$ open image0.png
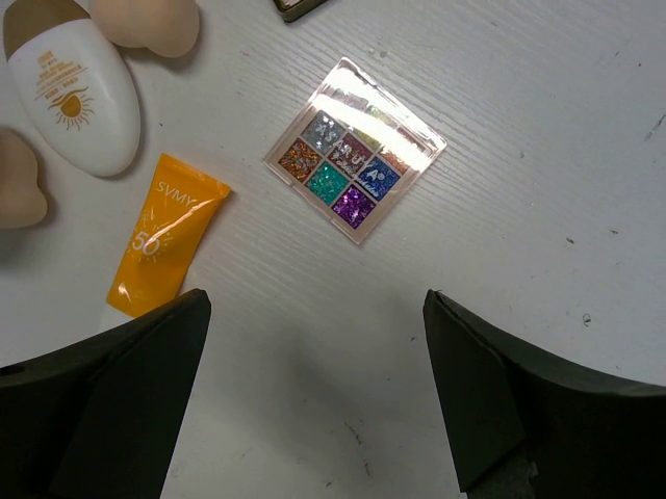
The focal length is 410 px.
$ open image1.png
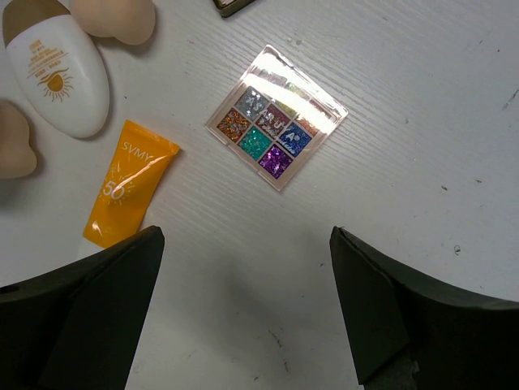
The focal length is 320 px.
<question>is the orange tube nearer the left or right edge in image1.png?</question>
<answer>Left.</answer>
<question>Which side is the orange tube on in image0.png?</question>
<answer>Left.</answer>
